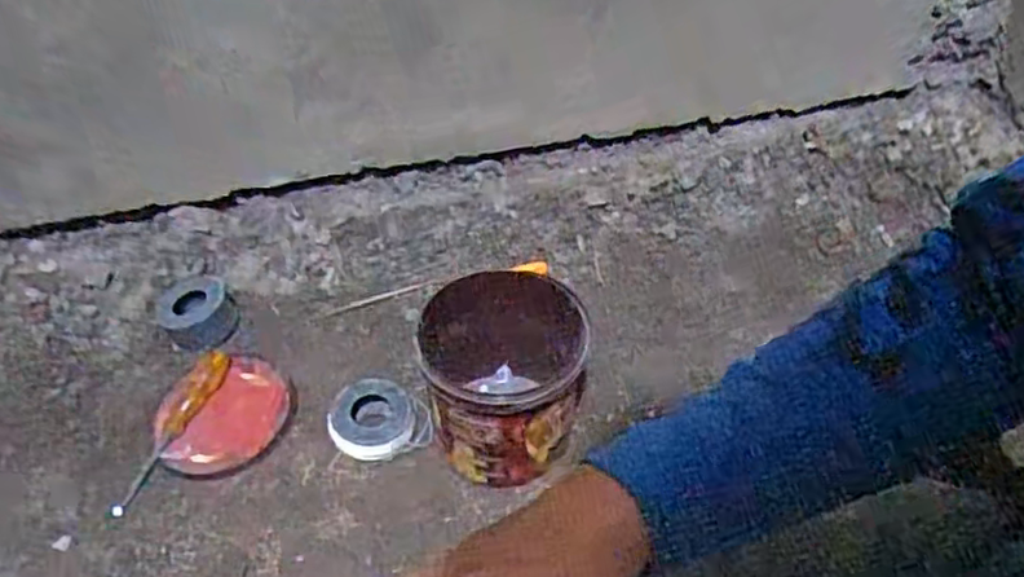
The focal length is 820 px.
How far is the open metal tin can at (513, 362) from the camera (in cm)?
81.2
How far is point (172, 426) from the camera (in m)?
0.861
